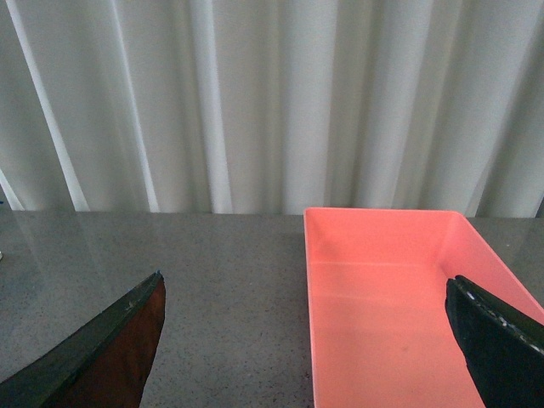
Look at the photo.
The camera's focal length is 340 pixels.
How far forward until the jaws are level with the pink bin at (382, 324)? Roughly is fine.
0.24 m
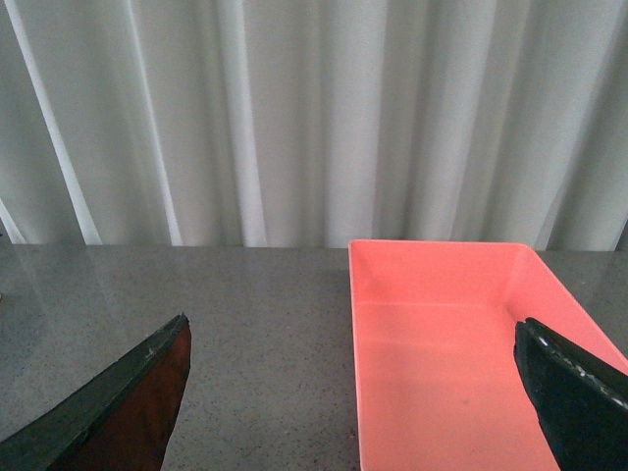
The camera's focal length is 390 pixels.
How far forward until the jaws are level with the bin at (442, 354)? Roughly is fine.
0.28 m
